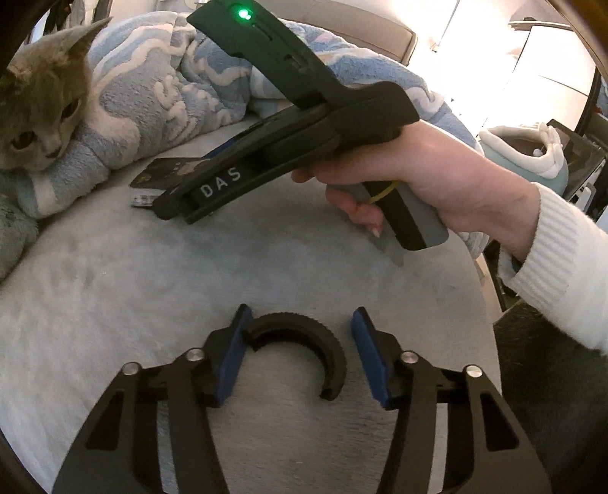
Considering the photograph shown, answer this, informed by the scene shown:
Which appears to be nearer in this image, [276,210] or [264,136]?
[264,136]

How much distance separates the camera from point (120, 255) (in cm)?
10.9

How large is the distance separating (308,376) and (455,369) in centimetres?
10.0

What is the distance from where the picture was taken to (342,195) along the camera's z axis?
0.467 ft

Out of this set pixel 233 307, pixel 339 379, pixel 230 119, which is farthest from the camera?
pixel 230 119

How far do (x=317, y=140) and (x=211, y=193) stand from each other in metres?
0.05

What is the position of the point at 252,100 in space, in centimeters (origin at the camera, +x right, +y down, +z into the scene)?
(-7.6, -23.1, 29.7)

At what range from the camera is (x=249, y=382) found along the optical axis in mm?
86

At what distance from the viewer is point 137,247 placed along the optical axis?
0.12 metres

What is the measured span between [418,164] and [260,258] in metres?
0.10

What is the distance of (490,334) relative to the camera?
14.5 cm

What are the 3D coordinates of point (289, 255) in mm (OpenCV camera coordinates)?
(-8, 2, 143)

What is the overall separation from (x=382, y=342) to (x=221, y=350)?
0.209 ft

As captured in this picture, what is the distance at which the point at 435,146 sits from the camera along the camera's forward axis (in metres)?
0.10

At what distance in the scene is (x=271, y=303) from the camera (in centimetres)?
11.7

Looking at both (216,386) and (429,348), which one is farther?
(429,348)

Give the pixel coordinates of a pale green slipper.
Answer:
[524,148]

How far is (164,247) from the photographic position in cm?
12.3
